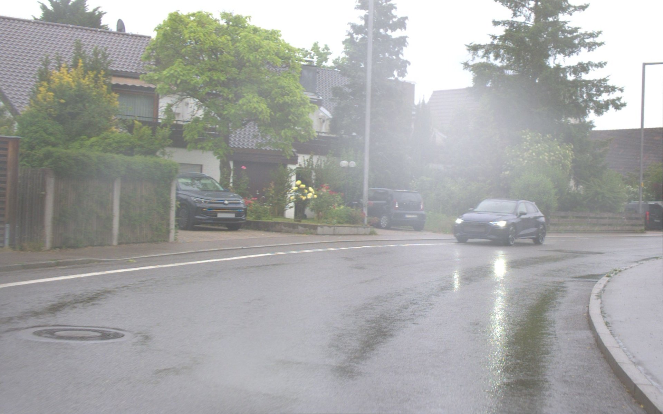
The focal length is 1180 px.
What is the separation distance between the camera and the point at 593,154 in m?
55.7

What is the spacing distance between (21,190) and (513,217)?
1848 centimetres

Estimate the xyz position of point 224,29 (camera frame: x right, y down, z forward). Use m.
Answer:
(-3.69, -6.08, 41.67)

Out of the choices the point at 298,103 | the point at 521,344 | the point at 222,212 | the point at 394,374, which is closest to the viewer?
the point at 394,374

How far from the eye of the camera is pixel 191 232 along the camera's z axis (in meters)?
31.3

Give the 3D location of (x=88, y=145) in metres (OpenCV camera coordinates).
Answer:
(-5.77, -1.38, 28.37)

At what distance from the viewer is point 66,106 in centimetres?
2993

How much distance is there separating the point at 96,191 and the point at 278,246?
516 cm

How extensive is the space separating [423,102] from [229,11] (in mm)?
22881

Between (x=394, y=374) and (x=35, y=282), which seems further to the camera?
(x=35, y=282)

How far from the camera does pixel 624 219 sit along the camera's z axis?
5395 centimetres

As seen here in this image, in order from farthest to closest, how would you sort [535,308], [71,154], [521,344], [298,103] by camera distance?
[298,103]
[71,154]
[535,308]
[521,344]

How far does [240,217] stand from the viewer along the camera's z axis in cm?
3388

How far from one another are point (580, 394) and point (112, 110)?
891 inches

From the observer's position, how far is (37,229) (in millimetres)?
22506

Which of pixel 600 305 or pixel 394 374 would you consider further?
pixel 600 305

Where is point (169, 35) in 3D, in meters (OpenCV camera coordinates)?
(-5.54, -5.77, 40.99)

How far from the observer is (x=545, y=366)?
410 inches

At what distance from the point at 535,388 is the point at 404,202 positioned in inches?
1262

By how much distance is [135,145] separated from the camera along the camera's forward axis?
27926mm

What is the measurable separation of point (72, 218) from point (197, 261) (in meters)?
3.19

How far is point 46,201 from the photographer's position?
22747mm

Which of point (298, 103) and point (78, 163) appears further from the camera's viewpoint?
point (298, 103)
